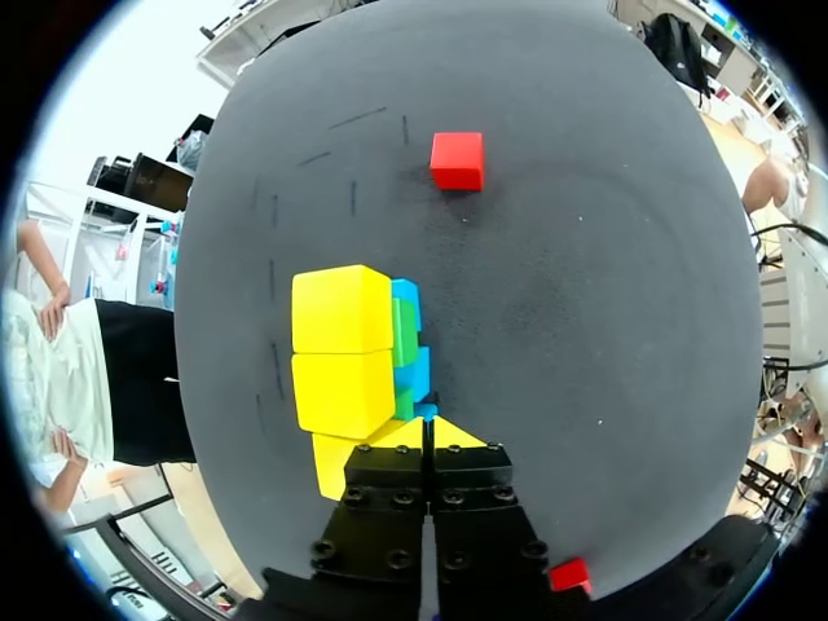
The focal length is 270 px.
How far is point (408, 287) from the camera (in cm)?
15.9
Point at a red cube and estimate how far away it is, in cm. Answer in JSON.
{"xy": [456, 152], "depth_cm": 14.4}
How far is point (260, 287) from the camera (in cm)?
20.8
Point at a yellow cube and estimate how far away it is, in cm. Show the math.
Location: (340, 304)
Edges: (342, 267), (342, 352)
Span in pixels = 352 - 267 = 85 px
Actual span ~ 2.9 cm
Depth = focal length * actual span / span in pixels = 270 * 2.9 / 85 = 9.2 cm
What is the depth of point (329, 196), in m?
0.20
